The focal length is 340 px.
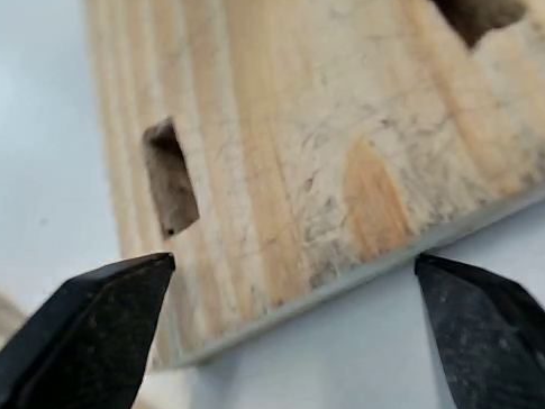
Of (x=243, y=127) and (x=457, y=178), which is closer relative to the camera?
(x=457, y=178)

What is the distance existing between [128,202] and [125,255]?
0.75 inches

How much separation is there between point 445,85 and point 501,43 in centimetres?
1.4

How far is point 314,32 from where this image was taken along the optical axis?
10.1 cm

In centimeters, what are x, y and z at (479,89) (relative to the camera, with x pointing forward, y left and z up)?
(7.6, -4.6, 2.5)

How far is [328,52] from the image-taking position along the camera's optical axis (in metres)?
0.097

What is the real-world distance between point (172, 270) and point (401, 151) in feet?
0.229

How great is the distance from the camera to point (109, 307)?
0.220 feet

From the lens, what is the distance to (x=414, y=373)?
0.284 ft

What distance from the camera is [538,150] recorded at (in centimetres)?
6.9

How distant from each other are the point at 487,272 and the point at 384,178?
30mm

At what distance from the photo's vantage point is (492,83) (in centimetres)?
7.5

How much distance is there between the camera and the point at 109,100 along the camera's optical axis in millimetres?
143

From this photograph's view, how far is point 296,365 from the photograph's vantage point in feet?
0.329

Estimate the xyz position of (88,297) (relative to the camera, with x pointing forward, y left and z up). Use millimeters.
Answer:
(63, 34, -17)

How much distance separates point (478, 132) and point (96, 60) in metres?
0.150

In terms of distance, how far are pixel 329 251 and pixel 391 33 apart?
0.190 feet

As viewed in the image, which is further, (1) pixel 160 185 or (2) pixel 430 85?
(1) pixel 160 185

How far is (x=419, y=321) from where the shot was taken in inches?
3.50

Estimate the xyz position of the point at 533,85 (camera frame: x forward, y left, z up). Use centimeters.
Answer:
(7.2, -5.5, 2.5)
